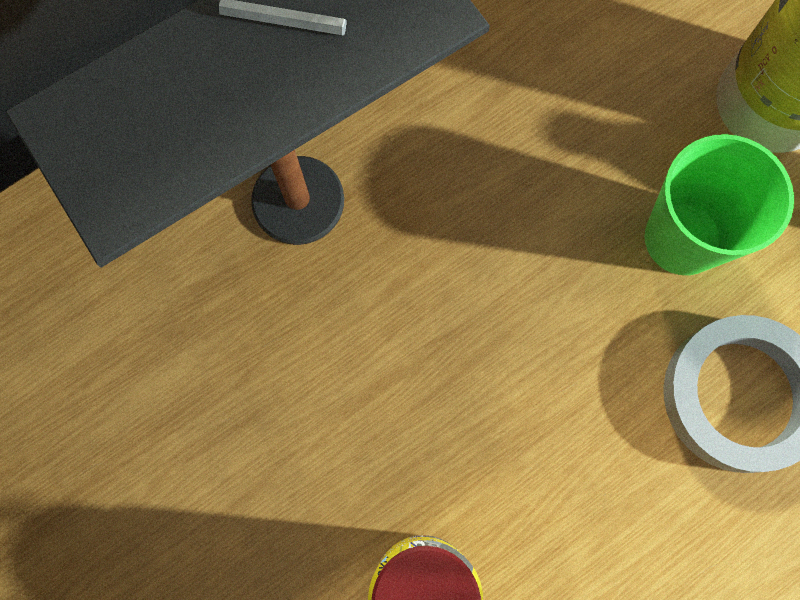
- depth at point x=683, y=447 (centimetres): 60
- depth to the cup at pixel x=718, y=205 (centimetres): 62
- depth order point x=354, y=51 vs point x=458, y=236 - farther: point x=458, y=236
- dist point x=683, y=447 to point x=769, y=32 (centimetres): 29
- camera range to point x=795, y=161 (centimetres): 65
